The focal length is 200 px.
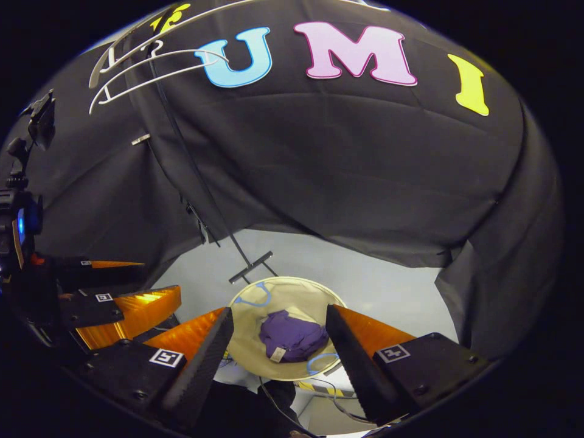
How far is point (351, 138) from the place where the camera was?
56.0 cm

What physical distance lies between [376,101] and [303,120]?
249 millimetres

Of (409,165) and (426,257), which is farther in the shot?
(426,257)

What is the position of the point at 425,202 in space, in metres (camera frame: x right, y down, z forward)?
(0.523, -0.077, 0.629)

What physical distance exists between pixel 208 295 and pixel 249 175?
0.783 m

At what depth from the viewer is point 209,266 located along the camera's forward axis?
3.476ft

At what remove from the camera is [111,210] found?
0.649 metres

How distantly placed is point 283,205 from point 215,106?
1.825 feet

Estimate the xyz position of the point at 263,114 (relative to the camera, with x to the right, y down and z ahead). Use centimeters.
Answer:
(-8.8, -40.6, 56.9)

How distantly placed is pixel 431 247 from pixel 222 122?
3.658 ft

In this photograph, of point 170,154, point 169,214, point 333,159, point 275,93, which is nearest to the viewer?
point 275,93

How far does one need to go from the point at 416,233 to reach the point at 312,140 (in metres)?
0.629

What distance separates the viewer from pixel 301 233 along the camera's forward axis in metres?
1.035

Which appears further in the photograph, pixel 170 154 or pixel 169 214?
pixel 169 214

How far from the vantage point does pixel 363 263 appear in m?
0.886

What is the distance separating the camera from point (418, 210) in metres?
0.665

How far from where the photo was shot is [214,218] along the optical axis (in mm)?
1004

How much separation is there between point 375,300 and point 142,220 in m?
1.277

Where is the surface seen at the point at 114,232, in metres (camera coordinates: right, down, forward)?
(-0.906, 0.069, 0.687)

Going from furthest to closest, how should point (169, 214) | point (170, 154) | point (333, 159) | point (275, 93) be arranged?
1. point (169, 214)
2. point (170, 154)
3. point (333, 159)
4. point (275, 93)

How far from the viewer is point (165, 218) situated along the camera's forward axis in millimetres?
947

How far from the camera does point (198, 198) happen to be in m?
0.919

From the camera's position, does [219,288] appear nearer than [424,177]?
No
